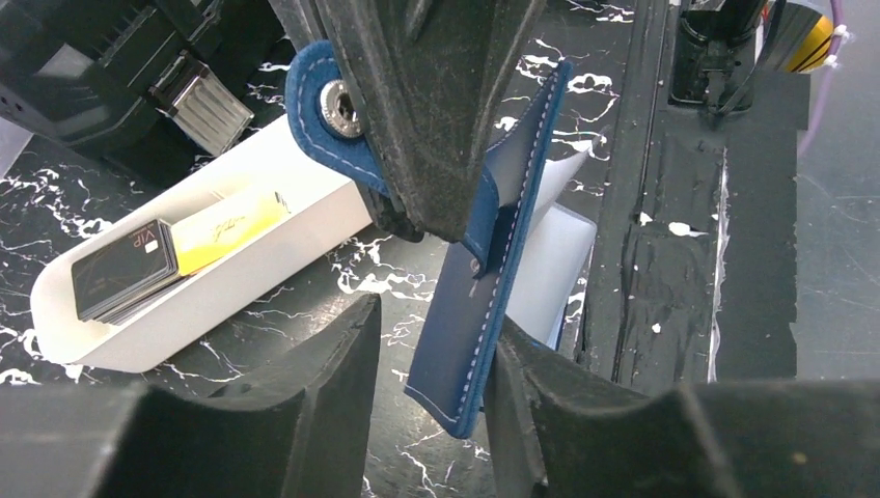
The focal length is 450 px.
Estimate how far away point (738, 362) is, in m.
0.331
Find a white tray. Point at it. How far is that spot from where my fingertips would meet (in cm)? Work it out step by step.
Where the fingertips would meet: at (424, 307), depth ≈ 14.9 cm
White tray: at (133, 347), depth ≈ 37.0 cm
Forward = object depth - fingertip depth = 37.0 - 14.9 = 22.1 cm
Right of the fingertips ≈ -24.6 cm
Down from the fingertips ≈ 6.0 cm
Straight-line distance = √(forward² + right² + down²) = √(22.1² + (-24.6)² + 6.0²) = 33.6 cm
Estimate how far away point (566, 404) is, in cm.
6.2
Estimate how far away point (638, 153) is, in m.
0.416
